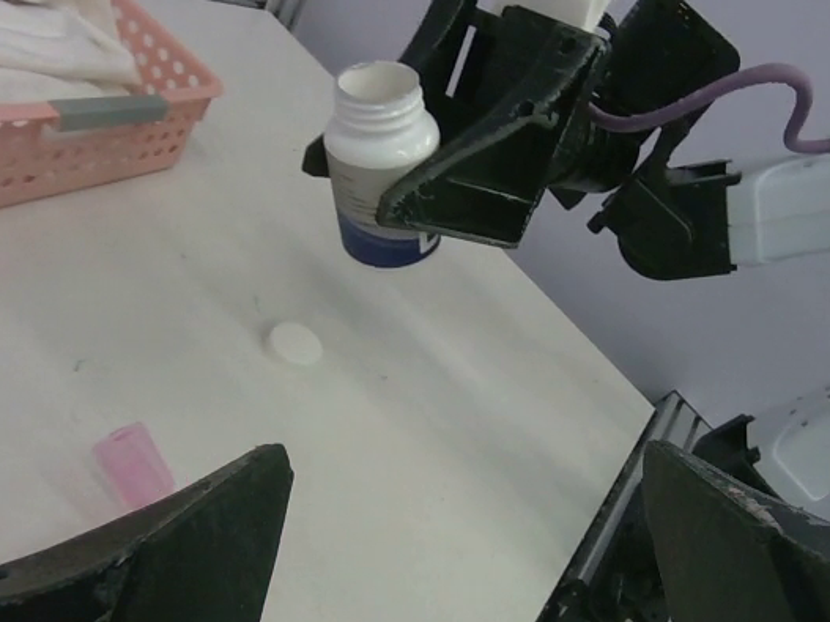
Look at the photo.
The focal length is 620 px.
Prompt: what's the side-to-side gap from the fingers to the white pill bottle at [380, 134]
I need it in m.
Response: Roughly 0.034 m left.

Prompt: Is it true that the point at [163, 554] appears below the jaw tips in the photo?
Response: Yes.

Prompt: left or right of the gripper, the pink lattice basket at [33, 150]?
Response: It's left for the pink lattice basket at [33, 150].

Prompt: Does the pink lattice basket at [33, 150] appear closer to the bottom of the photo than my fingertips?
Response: No.

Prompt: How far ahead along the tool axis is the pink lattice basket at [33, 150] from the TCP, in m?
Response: 0.250 m forward.

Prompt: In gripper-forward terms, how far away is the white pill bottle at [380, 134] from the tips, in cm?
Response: 15.2 cm.

